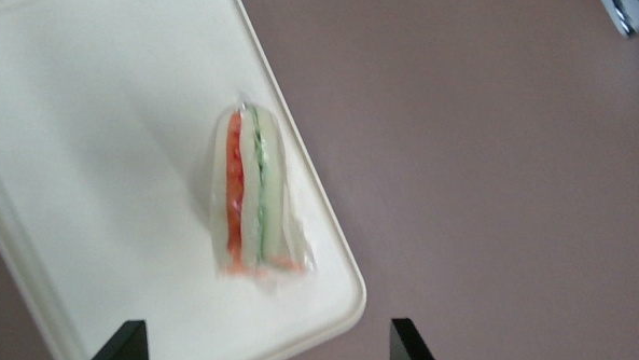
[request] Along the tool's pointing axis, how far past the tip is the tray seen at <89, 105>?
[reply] 212 mm.
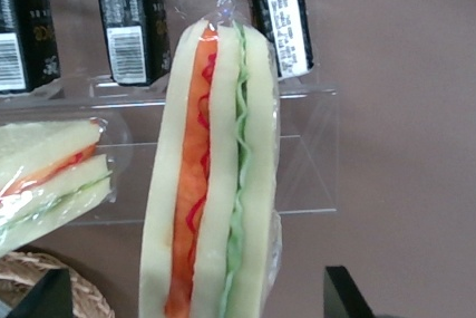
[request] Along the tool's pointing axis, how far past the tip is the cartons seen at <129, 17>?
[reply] 95 mm.
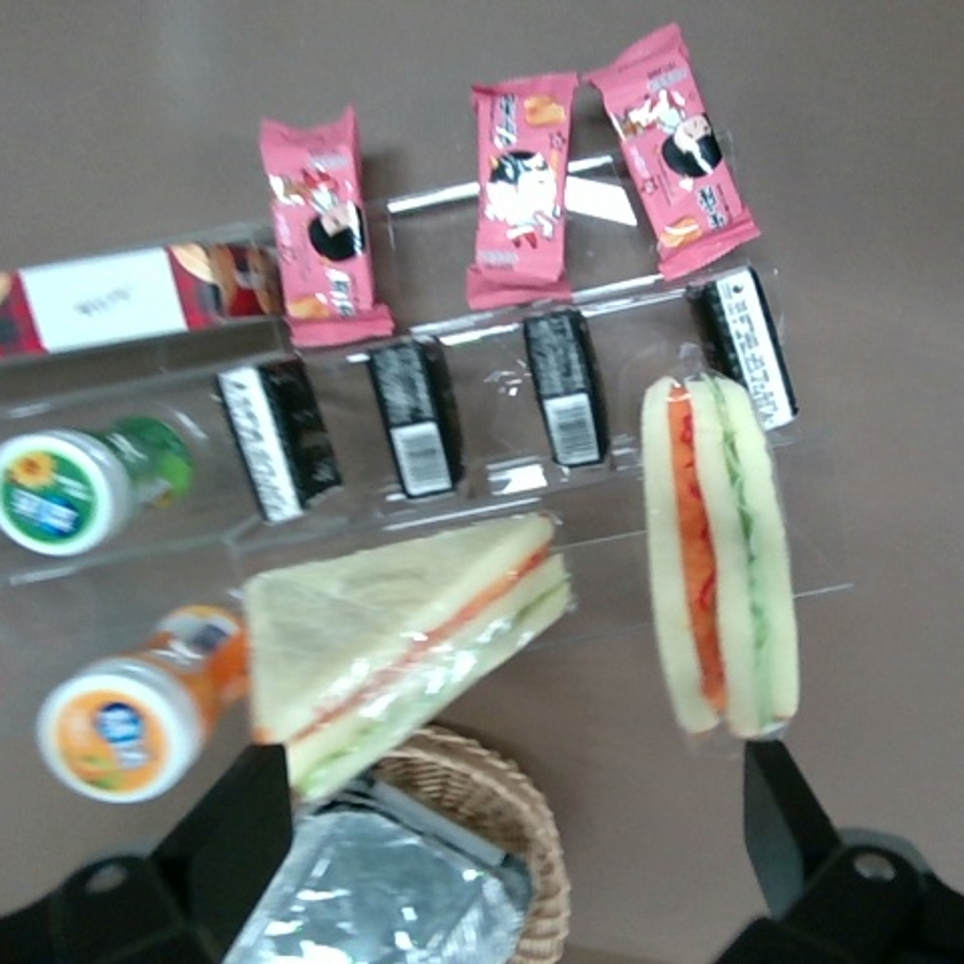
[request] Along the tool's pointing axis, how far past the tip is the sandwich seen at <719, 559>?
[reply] 143 mm.
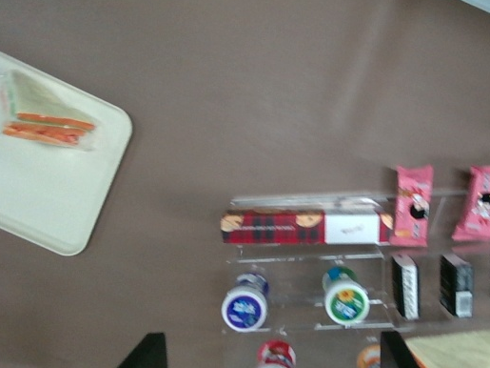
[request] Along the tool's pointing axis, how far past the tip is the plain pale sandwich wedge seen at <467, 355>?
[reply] 271 mm.
